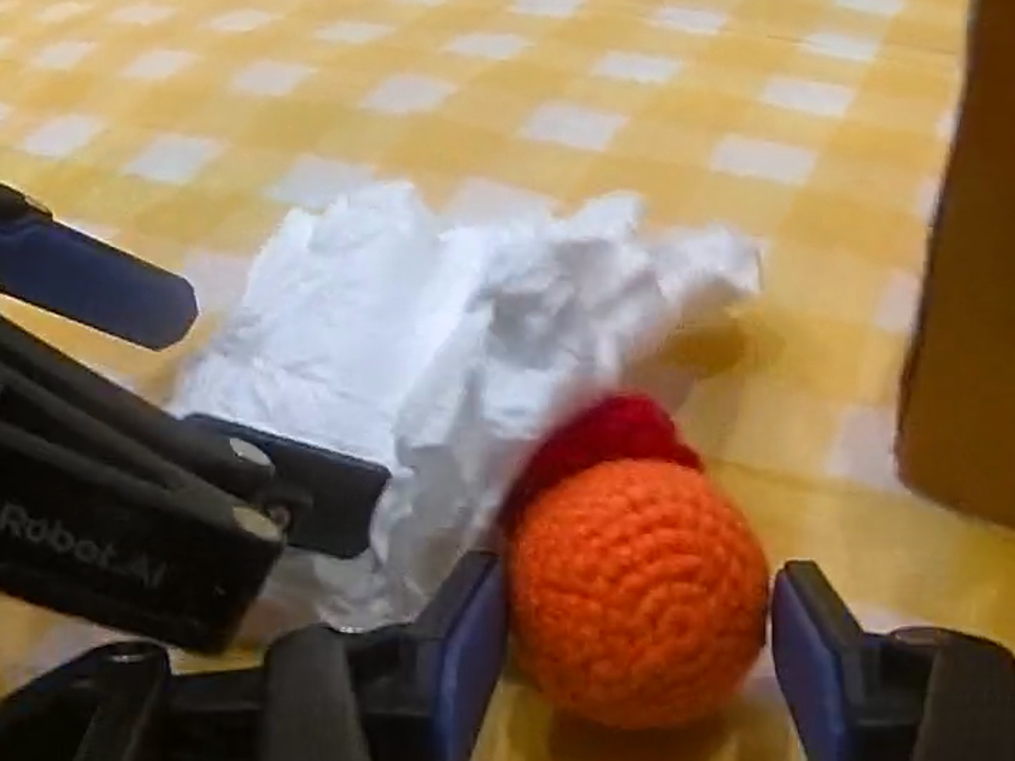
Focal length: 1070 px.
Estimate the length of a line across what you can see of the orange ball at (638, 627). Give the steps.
Actual span ≈ 3.6 cm
Endpoints: (638, 459), (638, 733)
Span in pixels = 733 - 459 = 274 px
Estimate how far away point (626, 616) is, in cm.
12.5
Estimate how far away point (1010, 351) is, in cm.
18.7
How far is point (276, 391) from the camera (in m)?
0.205
